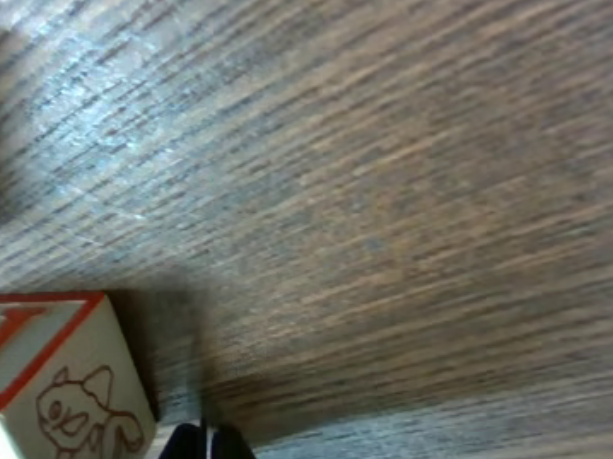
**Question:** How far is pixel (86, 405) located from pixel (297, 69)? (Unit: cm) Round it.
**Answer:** Just about 6 cm.

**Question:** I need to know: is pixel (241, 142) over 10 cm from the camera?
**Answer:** no

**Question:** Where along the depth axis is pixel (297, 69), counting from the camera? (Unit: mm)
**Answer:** Estimated at 68 mm.

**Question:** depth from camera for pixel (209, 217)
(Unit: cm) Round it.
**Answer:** About 8 cm.

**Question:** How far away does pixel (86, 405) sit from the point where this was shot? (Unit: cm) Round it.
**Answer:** 8 cm, roughly.

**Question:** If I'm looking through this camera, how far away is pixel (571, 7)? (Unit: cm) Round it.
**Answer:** That's 6 cm.

